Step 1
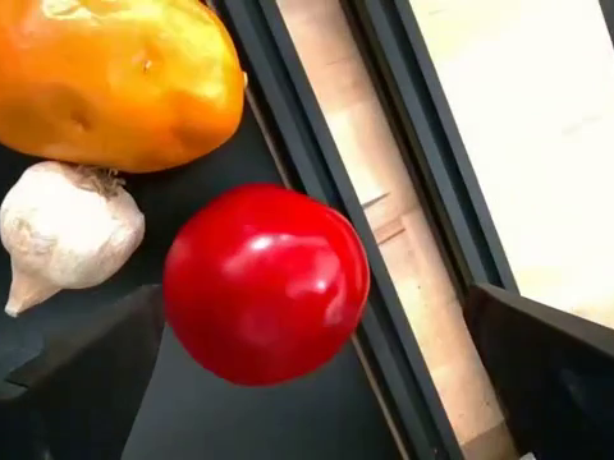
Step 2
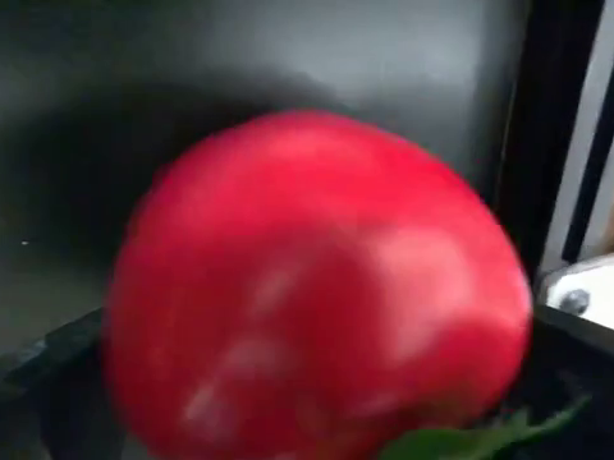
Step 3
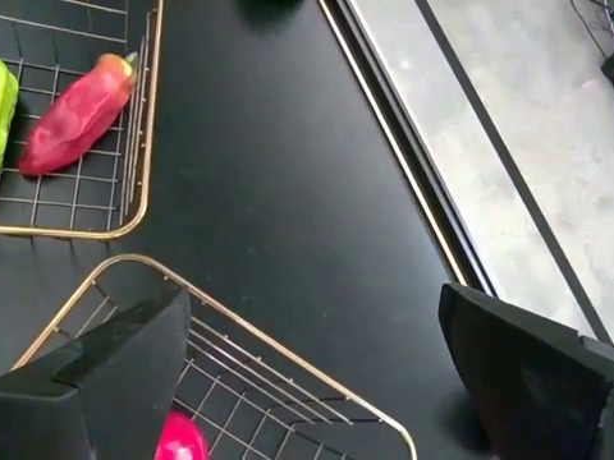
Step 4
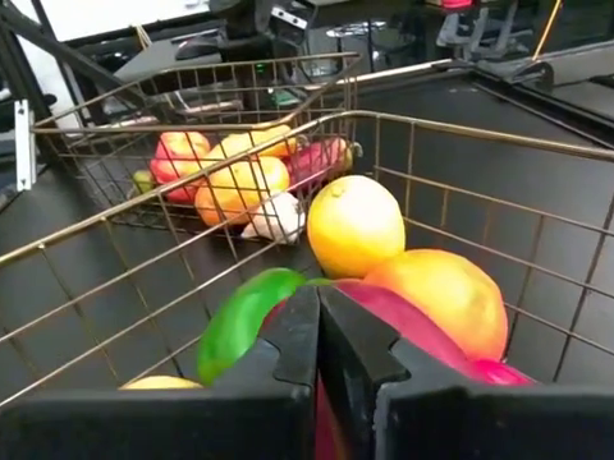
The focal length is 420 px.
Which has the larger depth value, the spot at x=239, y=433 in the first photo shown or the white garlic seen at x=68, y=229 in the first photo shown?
spot at x=239, y=433 in the first photo shown
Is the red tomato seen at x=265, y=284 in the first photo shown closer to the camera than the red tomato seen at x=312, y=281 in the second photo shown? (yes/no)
No.
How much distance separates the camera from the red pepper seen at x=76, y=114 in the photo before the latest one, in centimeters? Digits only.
31.9
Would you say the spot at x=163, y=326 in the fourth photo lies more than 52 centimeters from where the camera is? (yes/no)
No.
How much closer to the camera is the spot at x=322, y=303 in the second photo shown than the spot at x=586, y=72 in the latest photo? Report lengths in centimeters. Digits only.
319.4
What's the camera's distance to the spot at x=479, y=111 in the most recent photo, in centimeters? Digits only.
58.8
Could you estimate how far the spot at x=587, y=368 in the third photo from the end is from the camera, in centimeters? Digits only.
7.2
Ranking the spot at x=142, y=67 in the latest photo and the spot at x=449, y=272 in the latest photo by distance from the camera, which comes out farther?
spot at x=142, y=67 in the latest photo
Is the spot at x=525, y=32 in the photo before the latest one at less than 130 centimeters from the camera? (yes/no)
No.
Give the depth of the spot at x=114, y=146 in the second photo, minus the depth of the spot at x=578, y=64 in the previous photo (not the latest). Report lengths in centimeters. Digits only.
-228.5
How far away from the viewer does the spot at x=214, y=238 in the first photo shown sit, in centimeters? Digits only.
12.8
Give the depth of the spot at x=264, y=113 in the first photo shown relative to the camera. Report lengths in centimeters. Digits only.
18.0
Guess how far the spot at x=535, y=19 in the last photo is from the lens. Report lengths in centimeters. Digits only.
320.8
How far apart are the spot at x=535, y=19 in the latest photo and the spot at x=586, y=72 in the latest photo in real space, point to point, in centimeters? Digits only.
56.1
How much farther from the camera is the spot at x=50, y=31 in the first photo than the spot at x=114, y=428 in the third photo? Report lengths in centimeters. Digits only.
4.7
